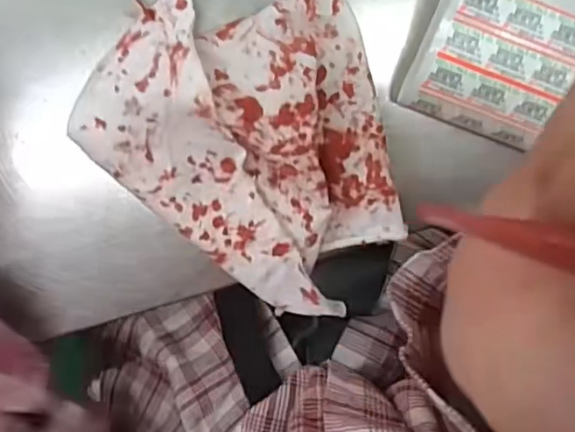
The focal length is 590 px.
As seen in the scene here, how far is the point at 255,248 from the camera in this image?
28.5 centimetres

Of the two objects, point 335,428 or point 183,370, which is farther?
point 183,370

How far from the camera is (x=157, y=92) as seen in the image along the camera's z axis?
0.247m

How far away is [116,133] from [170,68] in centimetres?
3.7

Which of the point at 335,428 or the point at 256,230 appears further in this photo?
the point at 256,230

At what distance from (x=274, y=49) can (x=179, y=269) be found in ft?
0.398

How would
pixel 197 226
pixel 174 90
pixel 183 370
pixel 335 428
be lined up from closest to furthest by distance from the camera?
pixel 335 428, pixel 174 90, pixel 197 226, pixel 183 370

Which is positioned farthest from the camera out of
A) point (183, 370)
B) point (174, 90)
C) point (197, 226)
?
point (183, 370)

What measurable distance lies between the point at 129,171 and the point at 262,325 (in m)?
0.132

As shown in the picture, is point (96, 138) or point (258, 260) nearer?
point (96, 138)

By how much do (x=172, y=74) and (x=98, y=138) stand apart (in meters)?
0.045

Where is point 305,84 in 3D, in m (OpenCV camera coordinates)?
(0.007, -0.059, 0.259)

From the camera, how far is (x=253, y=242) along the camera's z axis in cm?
28.5

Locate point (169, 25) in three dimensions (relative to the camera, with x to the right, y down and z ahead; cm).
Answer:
(-5.2, -8.4, 25.3)

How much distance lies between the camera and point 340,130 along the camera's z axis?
282mm

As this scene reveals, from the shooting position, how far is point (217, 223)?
0.913 ft

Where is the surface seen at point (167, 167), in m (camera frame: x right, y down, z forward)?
(-0.055, -0.022, 0.263)

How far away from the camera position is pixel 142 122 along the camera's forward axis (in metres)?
0.253

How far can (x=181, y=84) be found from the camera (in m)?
0.245

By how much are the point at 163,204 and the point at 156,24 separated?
8.1 centimetres

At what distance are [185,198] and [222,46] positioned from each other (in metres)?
0.071

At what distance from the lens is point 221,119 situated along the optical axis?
252 millimetres

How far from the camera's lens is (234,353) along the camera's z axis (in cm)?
34.3
